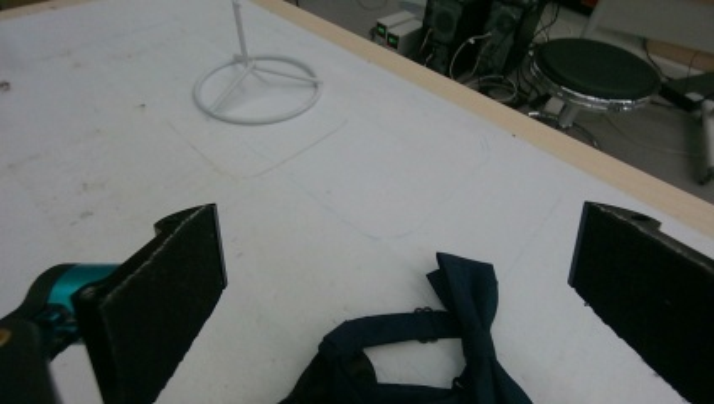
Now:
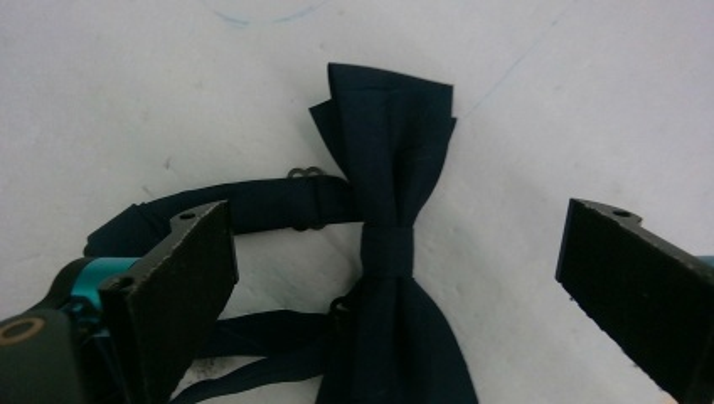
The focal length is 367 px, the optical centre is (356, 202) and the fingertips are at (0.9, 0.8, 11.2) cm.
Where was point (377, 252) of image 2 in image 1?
[475, 344]
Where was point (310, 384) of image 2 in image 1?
out of view
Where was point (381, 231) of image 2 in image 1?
[474, 332]
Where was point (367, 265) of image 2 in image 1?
[469, 356]
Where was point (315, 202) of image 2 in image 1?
[431, 324]
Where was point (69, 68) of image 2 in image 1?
[292, 260]
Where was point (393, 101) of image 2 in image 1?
[465, 271]
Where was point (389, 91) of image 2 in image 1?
[463, 266]
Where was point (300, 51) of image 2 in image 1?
[408, 251]
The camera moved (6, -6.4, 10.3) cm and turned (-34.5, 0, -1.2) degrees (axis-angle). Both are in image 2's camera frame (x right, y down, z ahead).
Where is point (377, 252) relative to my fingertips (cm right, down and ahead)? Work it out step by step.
Match in image 1: (475, 344)
Lens distortion: small
Corrected for the turn = (475, 344) rotated by (34.5, 0, 1.2) degrees = (469, 117)
Shift in y = 117 - 252 = -135 px
Pixels from centre = 117 - 202 = -85 px
Depth = (focal length * move down - pixels from centre * move ahead) / shift = (367 * (-6.4) - (-85) * 10.3) / (-135) = (-2348.8 - (-875.5)) / (-135) = -1473.3 / (-135) = 10.9 cm
Right of the camera = (x - centre x) * depth / focal length = (377 - 356) * 10.9 / 367 = 0.6 cm
Down from the camera = (y - centre y) * depth / focal length = (252 - 202) * 10.9 / 367 = 1.5 cm
Offset = (right, down, depth) - fingertips = (0.6, 1.5, 10.9) - (0.9, 0.8, 11.2) = (-0.3, 0.7, -0.3) cm
Between the fingers? yes
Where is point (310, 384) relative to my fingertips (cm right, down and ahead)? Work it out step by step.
Match in image 1: out of view, so can't triangulate
Depth ~ 11.0 cm
Right of the camera = (x - centre x) * depth / focal length = (310 - 356) * 11.0 / 367 = -1.4 cm
Down from the camera = (y - centre y) * depth / focal length = (384 - 202) * 11.0 / 367 = 5.5 cm
Offset = (right, down, depth) - fingertips = (-1.4, 5.5, 11.0) - (0.9, 0.8, 11.2) = (-2.3, 4.7, -0.2) cm
Between the fingers? no
